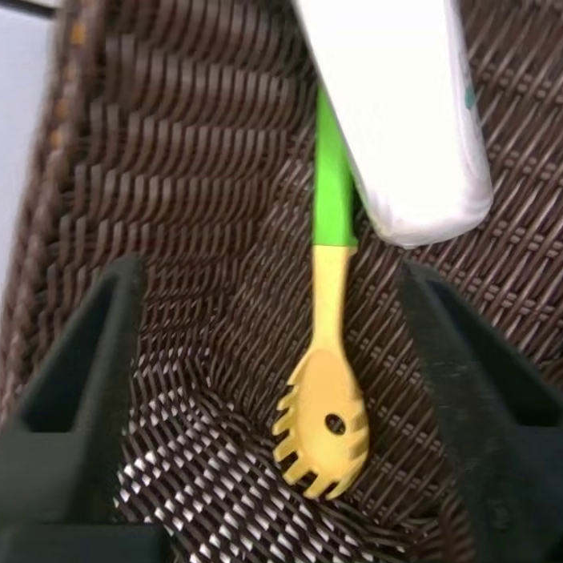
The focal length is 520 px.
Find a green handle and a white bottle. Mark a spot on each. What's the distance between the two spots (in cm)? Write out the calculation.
Green handle: at (331, 211), depth ≈ 20.2 cm
White bottle: at (384, 42), depth ≈ 13.2 cm
Difference in the image plane ≈ 3.2 cm
Depth difference = 20.2 - 13.2 = 7.0 cm
Distance = √(difference in the image plane² + depth difference²) = √(3.2² + 7.0²) = 7.7 cm
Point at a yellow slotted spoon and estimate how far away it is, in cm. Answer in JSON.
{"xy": [324, 423], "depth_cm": 22.1}
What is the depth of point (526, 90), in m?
0.17
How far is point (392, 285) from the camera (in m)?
0.20
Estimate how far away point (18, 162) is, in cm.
16.8
